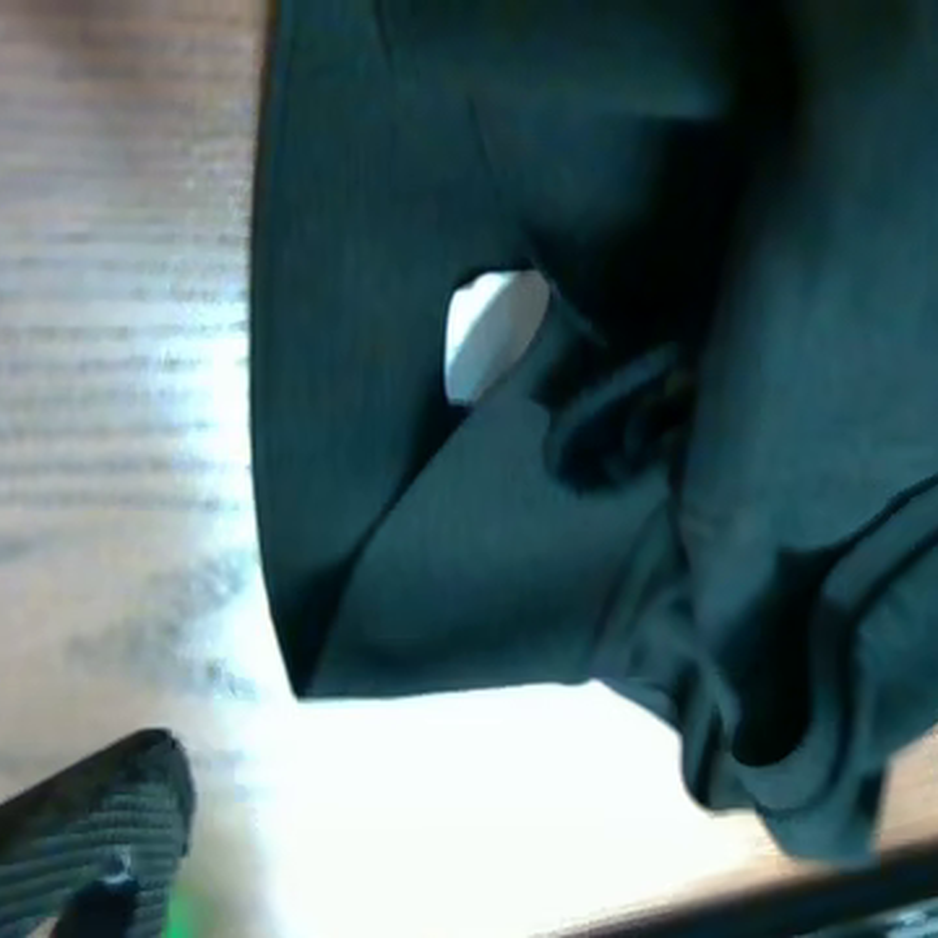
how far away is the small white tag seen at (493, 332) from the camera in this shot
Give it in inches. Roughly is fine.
7 in
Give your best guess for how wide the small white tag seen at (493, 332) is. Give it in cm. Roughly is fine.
2 cm
